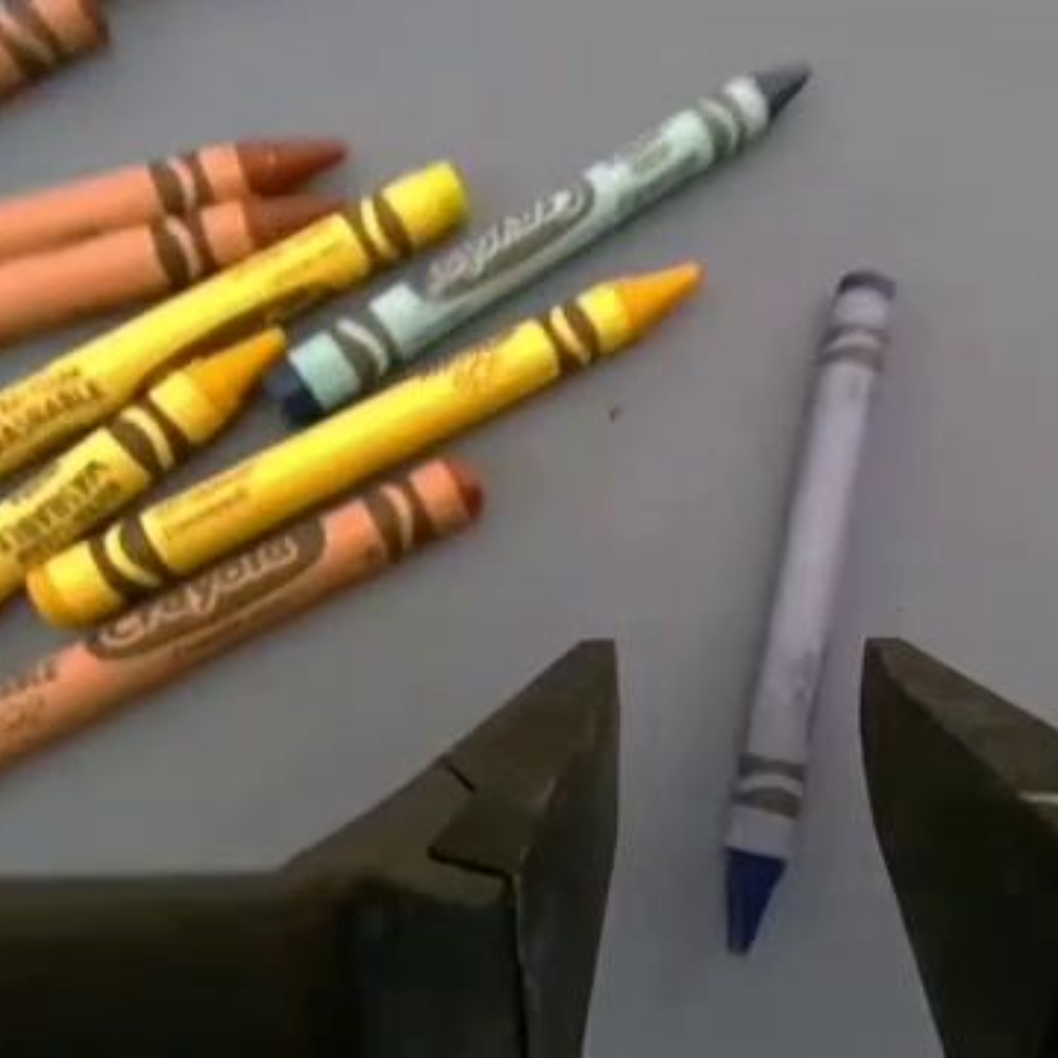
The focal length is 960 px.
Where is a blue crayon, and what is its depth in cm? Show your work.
Position in the image: (794, 598)
Opposite edges: (738, 953), (864, 271)
Apparent size = √((864 - 738)² + (953 - 271)²) = 694 px
True size ≈ 9.2 cm
Distance from the camera = focal length × true size / apparent size = 960 × 9.2 / 694 = 12.7 cm
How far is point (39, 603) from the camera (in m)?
0.110
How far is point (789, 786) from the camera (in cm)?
11.7
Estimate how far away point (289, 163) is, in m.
0.129
